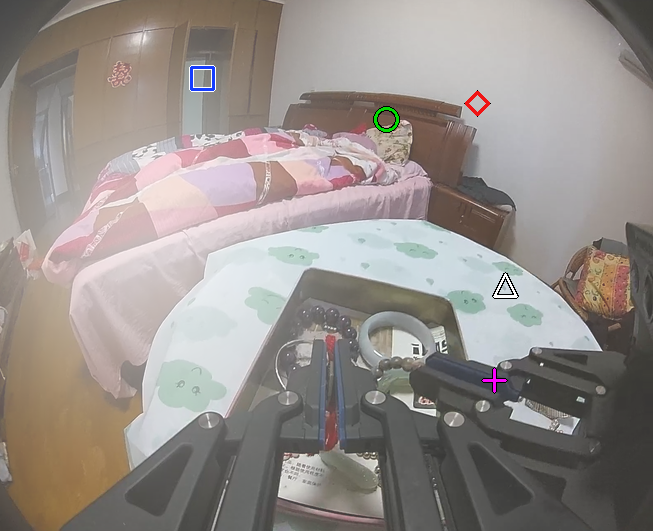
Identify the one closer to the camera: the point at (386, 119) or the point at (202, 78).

the point at (386, 119)

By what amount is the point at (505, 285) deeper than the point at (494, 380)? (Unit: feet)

roughly 0.8ft

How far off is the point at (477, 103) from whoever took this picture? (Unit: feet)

roughly 4.5ft

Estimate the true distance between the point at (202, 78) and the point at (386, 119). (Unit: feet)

roughly 9.8ft

